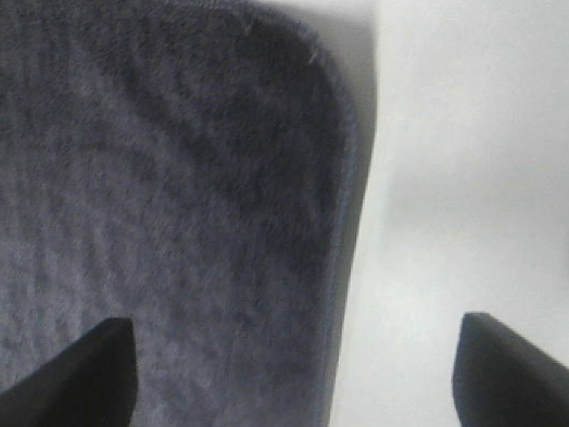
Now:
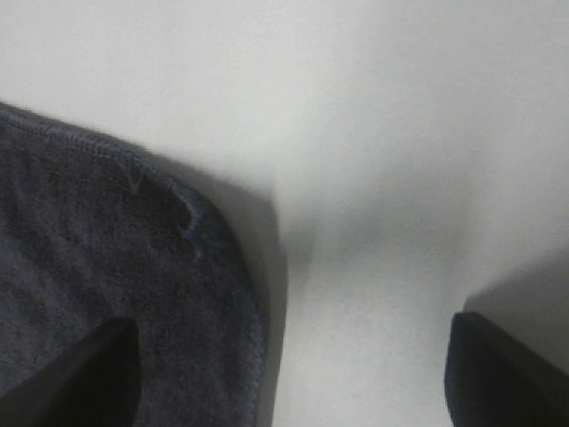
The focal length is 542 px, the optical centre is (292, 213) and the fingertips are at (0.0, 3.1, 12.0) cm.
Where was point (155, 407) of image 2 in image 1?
[252, 240]
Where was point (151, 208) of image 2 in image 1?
[261, 47]
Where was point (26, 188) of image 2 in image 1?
[144, 52]
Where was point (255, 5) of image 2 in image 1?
out of view
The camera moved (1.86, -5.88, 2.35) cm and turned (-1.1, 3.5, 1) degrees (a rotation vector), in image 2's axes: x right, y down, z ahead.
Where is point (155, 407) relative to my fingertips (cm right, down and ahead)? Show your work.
In image 1: (252, 240)
Lens distortion: small
With the camera's turn undone = (252, 240) rotated by (1.1, -3.5, -1) degrees = (219, 231)
Disparity in y = 231 - 407 = -176 px
Pixels from centre = 231 - 213 = 18 px
Depth = (focal length · move down - pixels from centre · move ahead) / disparity = (542 · (-5.88) - 18 · 2.35) / (-176) = (-3186.96 - 42.3) / (-176) = -3229.26 / (-176) = 18.3 cm
Right of the camera = (x - centre x) · depth / focal length = (155 - 292) · 18.3 / 542 = -4.6 cm
Down from the camera = (y - centre y) · depth / focal length = (407 - 213) · 18.3 / 542 = 6.6 cm
From the fingertips = (right, down, depth) - fingertips = (-4.6, 6.6, 18.3) - (0.0, 3.1, 12.0) = (-4.6, 3.5, 6.3) cm
If I closed now, would that point be between the fingertips? no
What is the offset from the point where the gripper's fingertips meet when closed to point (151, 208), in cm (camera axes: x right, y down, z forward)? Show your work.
In image 1: (261, 47)
Lens distortion: small
With the camera's turn undone = (261, 47) rotated by (1.1, -3.5, -1) degrees = (224, 35)
Disparity in y = 35 - 208 = -173 px
Pixels from centre = 35 - 213 = -178 px
Depth = (focal length · move down - pixels from centre · move ahead) / disparity = (542 · (-5.88) - (-178) · 2.35) / (-173) = (-3186.96 - (-418.3)) / (-173) = -2768.66 / (-173) = 16.0 cm
Right of the camera = (x - centre x) · depth / focal length = (151 - 292) · 16.0 / 542 = -4.2 cm
Down from the camera = (y - centre y) · depth / focal length = (208 - 213) · 16.0 / 542 = -0.1 cm
From the fingertips = (right, down, depth) - fingertips = (-4.2, -0.1, 16.0) - (0.0, 3.1, 12.0) = (-4.2, -3.2, 4.0) cm
If I closed now, would that point be between the fingertips? no
